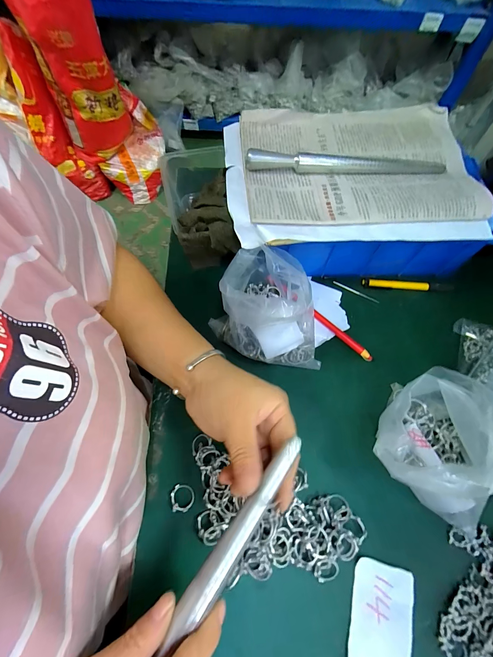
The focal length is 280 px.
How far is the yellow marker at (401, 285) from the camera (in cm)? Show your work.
Edges: (360, 282), (452, 288)
Physical size parallel to the image plane ~ 12.6 cm
Size in pixels = sqrt((452 - 360)**2 + (288 - 282)**2) = 92 px
Depth = focal length * physical size / size in pixels = 280 * 12.6 / 92 = 38.3 cm
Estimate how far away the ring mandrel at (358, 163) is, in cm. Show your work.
Edges: (245, 160), (445, 170)
Physical size parallel to the image plane ~ 23.6 cm
Size in pixels = sqrt((445 - 245)**2 + (170 - 160)**2) = 200 px
Depth = focal length * physical size / size in pixels = 280 * 23.6 / 200 = 33.0 cm
